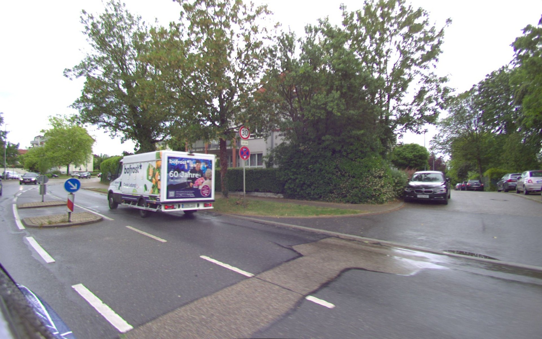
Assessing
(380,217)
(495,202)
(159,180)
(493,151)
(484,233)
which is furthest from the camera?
(493,151)

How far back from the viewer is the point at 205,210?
8761mm

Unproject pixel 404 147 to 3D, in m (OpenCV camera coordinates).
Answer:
(7.93, -1.21, 16.26)

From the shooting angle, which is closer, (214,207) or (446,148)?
(214,207)

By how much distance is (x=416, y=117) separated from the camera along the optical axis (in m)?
14.8

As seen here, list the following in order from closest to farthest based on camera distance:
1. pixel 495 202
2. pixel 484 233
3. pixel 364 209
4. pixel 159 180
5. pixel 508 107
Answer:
pixel 484 233 < pixel 159 180 < pixel 364 209 < pixel 495 202 < pixel 508 107

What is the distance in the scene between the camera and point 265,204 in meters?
14.9

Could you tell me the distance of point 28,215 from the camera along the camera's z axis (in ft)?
38.2

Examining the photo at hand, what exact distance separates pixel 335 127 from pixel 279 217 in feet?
16.2

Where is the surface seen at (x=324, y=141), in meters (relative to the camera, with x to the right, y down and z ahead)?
(2.80, -1.26, 13.74)

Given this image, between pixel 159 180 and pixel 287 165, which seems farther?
pixel 287 165

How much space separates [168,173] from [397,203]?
10560 millimetres

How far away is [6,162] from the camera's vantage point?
163 ft

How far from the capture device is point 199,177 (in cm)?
858

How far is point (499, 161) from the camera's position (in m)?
36.4

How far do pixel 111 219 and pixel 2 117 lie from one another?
48.8 meters

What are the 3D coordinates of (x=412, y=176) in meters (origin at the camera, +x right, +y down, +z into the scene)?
(7.54, 0.41, 14.62)

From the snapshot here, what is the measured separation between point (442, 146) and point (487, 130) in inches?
228

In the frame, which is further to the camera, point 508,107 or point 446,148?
point 446,148

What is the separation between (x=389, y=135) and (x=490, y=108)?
110 ft

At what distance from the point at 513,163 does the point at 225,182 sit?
37314mm

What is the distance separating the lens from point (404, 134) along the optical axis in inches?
607

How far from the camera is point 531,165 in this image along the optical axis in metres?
31.0
